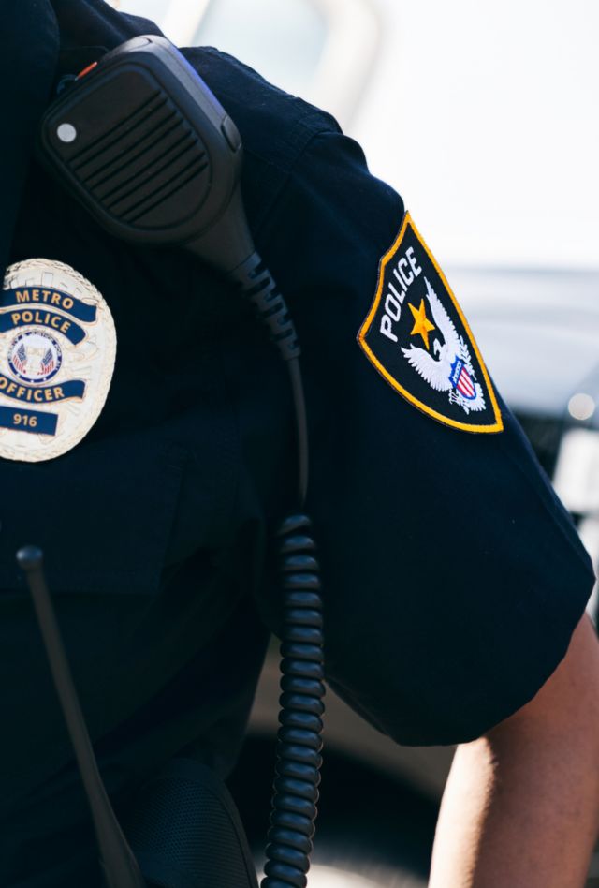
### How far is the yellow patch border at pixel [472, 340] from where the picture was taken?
84.9 centimetres

